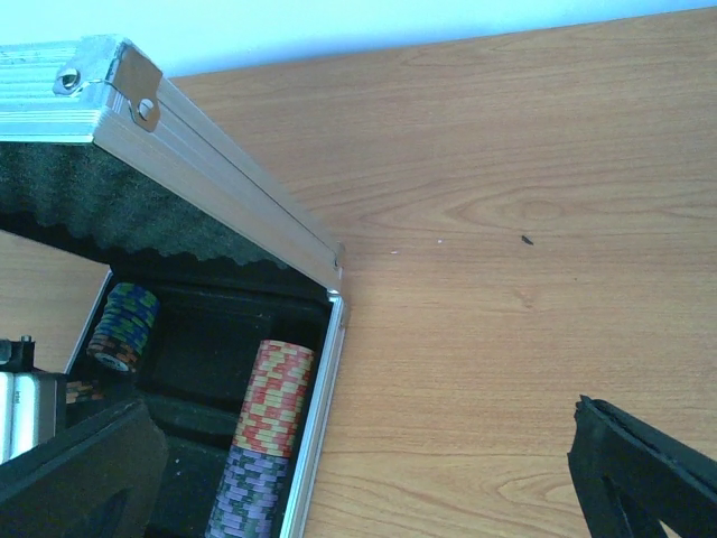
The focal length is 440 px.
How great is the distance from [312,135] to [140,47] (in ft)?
0.756

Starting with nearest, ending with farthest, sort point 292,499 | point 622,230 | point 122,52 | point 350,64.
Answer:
point 122,52 → point 292,499 → point 622,230 → point 350,64

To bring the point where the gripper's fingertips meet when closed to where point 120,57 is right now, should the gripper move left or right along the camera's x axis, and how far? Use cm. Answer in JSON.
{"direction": "left", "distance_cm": 6.5}

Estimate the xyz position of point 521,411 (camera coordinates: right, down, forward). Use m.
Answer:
(0.102, 0.091, 0.276)

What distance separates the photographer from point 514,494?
0.259 meters

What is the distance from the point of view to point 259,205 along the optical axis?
0.628 feet

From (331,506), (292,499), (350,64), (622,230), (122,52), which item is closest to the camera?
(122,52)

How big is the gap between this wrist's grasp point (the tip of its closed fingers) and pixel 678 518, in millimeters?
56

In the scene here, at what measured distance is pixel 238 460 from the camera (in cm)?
26.2

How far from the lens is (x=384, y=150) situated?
1.270ft

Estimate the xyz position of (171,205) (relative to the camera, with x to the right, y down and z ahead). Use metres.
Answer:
(-0.095, -0.032, 0.222)

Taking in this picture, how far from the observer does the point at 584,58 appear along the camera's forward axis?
376mm

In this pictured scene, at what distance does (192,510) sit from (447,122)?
358mm

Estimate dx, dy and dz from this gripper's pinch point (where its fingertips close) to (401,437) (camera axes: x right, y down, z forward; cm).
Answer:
(2.7, 7.7, 19.2)

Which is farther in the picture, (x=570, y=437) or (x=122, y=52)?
(x=570, y=437)

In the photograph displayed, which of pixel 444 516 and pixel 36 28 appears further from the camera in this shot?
pixel 36 28

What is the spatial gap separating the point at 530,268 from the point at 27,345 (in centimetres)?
30.6

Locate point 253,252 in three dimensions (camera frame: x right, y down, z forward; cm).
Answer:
(-7.1, -1.0, 29.7)

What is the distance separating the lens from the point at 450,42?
1.384 ft

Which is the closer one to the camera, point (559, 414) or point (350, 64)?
point (559, 414)

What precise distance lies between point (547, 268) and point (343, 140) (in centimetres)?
21.1

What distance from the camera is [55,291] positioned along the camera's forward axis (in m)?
0.411

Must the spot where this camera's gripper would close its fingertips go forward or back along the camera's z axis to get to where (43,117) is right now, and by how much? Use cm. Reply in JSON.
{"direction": "forward", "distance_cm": 2.1}

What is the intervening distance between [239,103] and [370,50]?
14.6 centimetres

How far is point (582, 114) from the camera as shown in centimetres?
35.4

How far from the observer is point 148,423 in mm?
85

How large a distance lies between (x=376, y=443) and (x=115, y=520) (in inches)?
9.01
